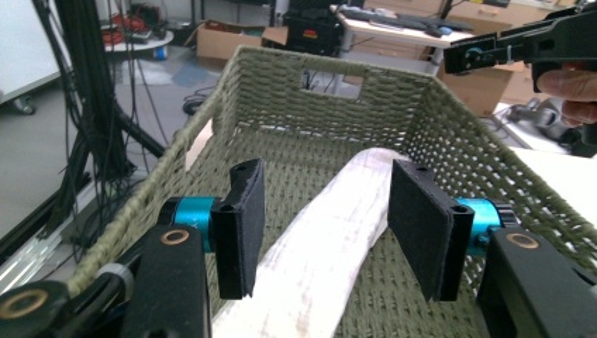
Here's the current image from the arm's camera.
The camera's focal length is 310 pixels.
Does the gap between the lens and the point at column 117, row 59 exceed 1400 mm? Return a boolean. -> true
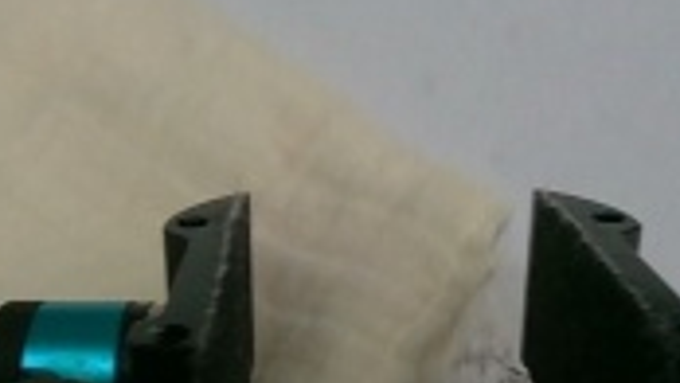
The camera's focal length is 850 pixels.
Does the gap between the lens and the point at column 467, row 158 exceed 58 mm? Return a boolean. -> true
